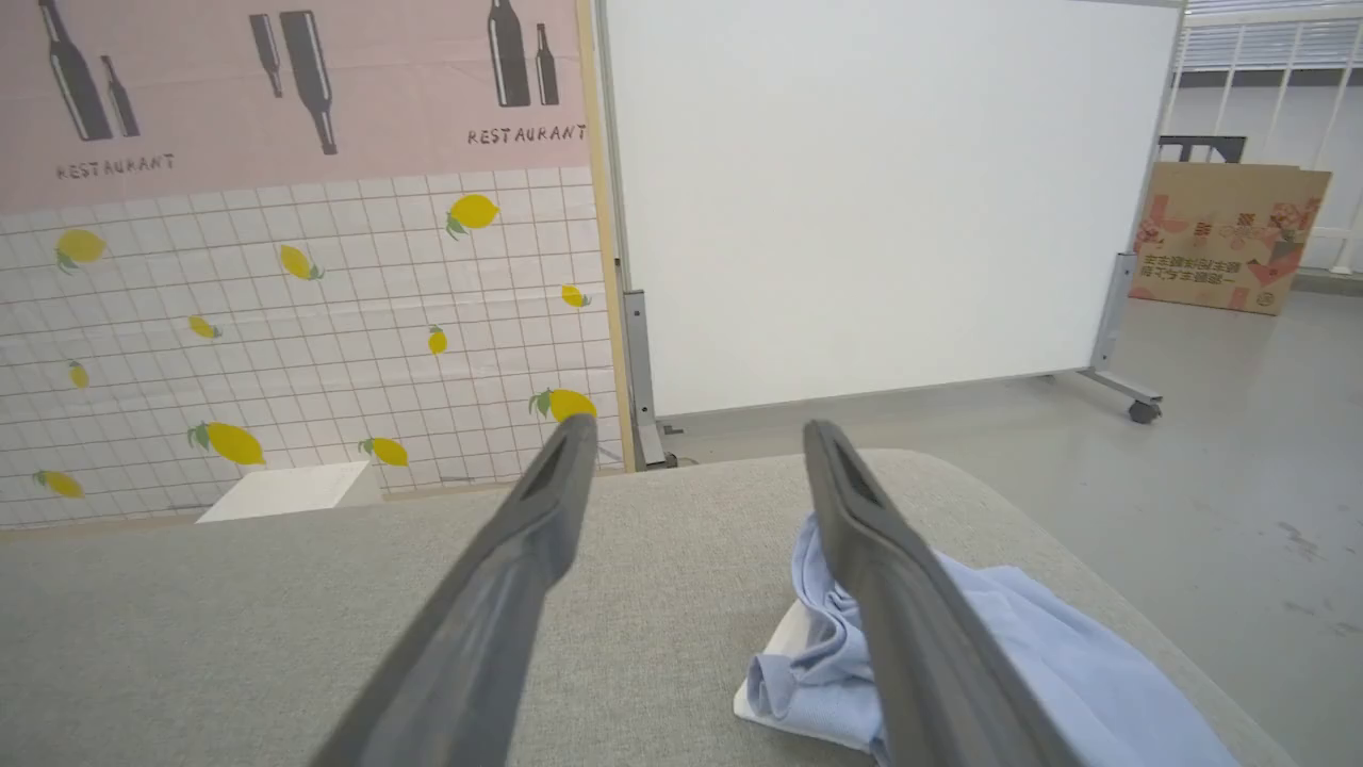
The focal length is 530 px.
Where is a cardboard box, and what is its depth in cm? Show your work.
Location: (1224, 233)
Edge pixels: (1220, 308), (1239, 164)
Apparent size = √((1239 - 1220)² + (308 - 164)²) = 145 px
Actual size ≈ 48.7 cm
Depth = focal length · actual size / apparent size = 530 · 48.7 / 145 = 178.0 cm
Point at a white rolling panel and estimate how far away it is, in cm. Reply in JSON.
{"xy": [883, 201], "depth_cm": 100.4}
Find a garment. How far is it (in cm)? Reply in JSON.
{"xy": [1023, 638], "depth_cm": 24.4}
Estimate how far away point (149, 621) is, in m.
0.32
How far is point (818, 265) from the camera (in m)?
1.03
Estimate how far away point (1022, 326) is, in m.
1.16
